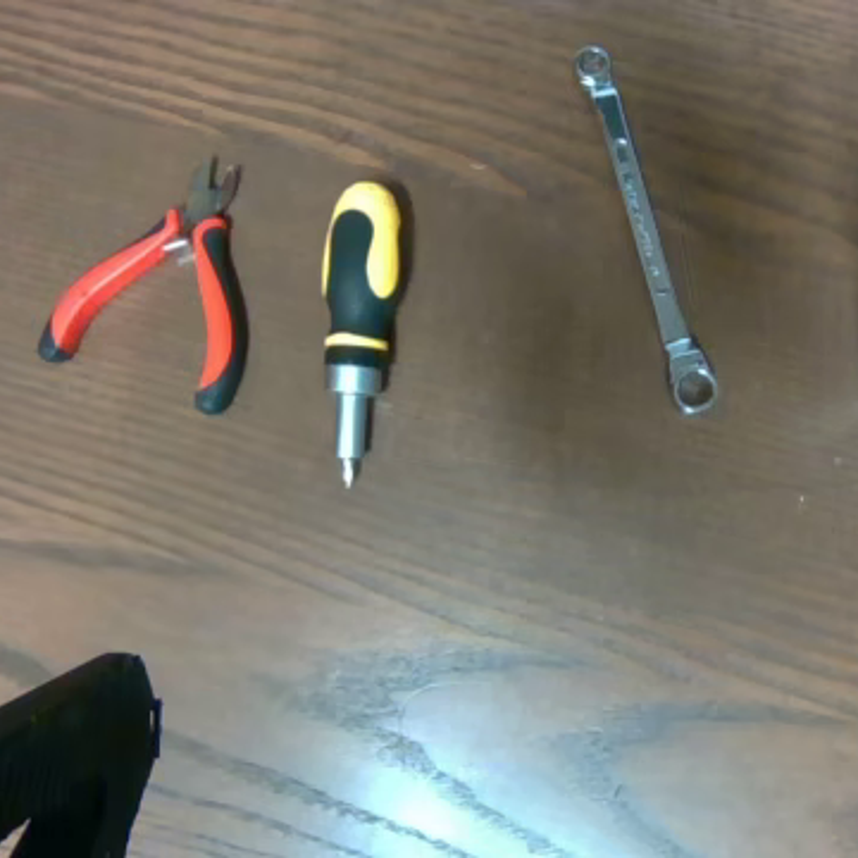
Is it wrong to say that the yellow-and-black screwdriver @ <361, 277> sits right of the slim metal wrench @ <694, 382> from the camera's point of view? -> yes
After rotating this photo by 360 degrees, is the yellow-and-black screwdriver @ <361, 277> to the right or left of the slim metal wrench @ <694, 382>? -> left
